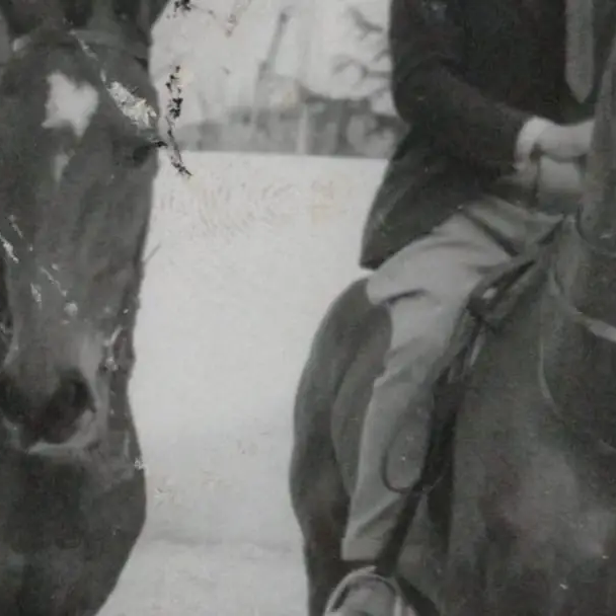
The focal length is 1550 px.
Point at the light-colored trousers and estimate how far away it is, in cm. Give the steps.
Location: (424, 343)
Endpoints: (341, 553), (479, 200)
Apparent span = √((479 - 341)² + (553 - 200)²) = 379 px
Physical span ≈ 65.0 cm
Distance from the camera = focal length × physical span / apparent span = 1550 × 65.0 / 379 = 265.8 cm
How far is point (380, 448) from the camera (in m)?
2.601
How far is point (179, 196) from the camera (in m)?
2.797
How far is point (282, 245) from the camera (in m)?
2.843
